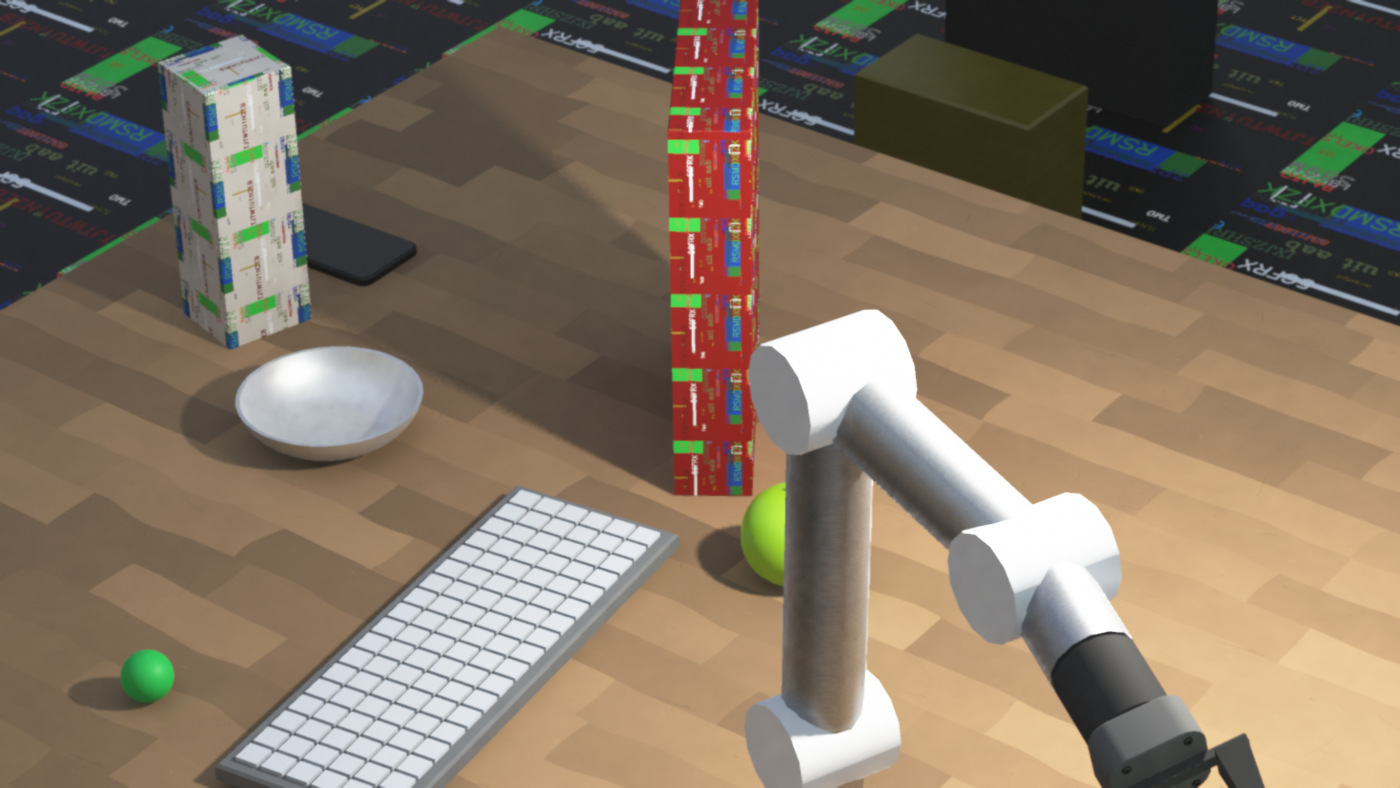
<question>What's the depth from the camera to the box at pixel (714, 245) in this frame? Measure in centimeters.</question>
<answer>Approximately 234 cm.</answer>
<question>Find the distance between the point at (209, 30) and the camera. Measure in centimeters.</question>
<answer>Approximately 488 cm.</answer>
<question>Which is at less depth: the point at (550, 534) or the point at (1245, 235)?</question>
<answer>The point at (550, 534).</answer>
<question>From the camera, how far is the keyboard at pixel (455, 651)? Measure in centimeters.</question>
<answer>Approximately 227 cm.</answer>
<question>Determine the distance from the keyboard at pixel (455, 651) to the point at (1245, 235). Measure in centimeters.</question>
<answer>Approximately 228 cm.</answer>
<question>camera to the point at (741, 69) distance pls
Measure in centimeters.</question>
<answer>Approximately 237 cm.</answer>
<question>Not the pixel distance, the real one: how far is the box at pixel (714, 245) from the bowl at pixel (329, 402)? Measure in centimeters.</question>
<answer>Approximately 37 cm.</answer>
